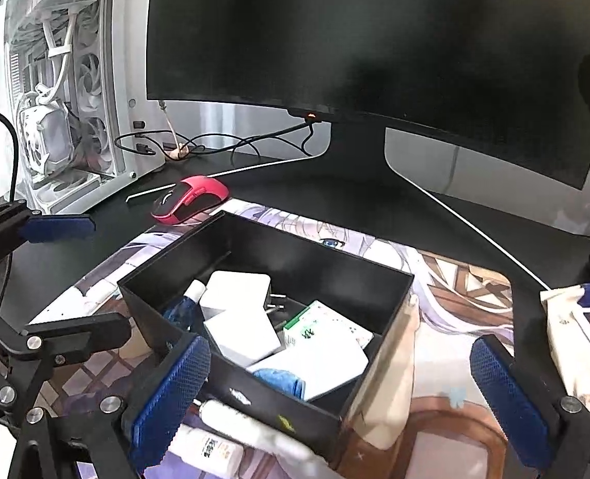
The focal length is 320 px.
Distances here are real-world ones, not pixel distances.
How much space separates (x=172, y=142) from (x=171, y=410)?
0.56 metres

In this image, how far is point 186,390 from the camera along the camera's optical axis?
0.09 m

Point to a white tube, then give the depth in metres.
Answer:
(244, 424), 0.169 metres

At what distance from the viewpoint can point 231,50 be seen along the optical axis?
1.107 ft

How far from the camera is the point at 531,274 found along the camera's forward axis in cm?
27.7

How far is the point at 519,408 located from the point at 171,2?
1.762 feet

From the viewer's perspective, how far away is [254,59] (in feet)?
1.08

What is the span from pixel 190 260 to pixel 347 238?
18.5cm

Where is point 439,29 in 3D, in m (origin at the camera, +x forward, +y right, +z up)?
(0.224, 0.125, 0.198)

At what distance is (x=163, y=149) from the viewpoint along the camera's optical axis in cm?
54.9

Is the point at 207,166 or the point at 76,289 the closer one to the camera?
the point at 76,289

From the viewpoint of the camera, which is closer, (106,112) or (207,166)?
(106,112)

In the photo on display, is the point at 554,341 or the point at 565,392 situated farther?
the point at 554,341

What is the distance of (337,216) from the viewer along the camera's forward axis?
1.344 ft

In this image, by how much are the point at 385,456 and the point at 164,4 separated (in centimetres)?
57.7

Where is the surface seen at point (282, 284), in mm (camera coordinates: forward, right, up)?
(277, -11, -40)

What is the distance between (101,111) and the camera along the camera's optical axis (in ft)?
1.43

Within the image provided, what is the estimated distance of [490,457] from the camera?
14.5 centimetres
